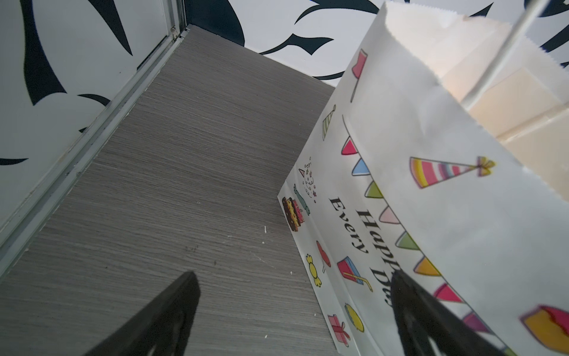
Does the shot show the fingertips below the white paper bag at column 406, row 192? yes
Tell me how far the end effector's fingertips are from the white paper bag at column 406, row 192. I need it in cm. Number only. 8.2
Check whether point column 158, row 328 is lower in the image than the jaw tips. yes
